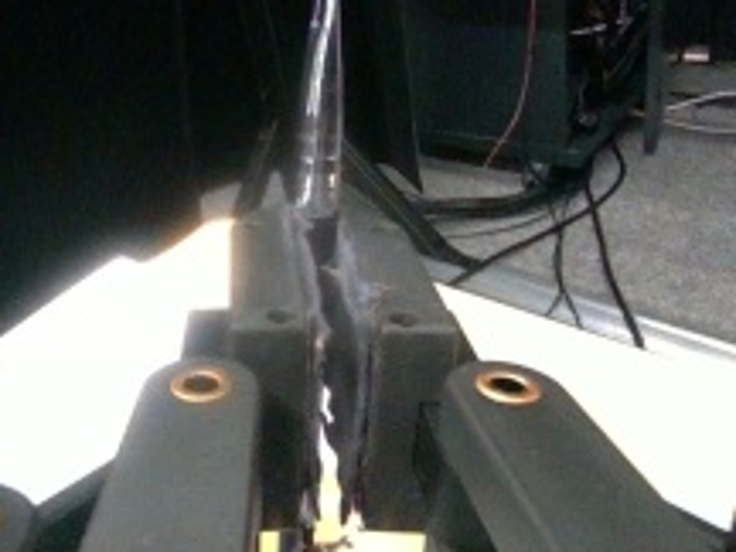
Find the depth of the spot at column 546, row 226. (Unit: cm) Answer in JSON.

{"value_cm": 160}

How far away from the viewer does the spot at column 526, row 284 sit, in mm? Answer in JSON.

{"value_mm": 1458}

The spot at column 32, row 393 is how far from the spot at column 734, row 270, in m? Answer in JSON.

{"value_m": 1.31}

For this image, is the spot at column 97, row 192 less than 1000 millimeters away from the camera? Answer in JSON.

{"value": true}

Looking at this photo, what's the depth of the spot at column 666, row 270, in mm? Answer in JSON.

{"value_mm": 1448}

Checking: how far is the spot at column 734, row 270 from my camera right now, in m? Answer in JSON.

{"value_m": 1.42}

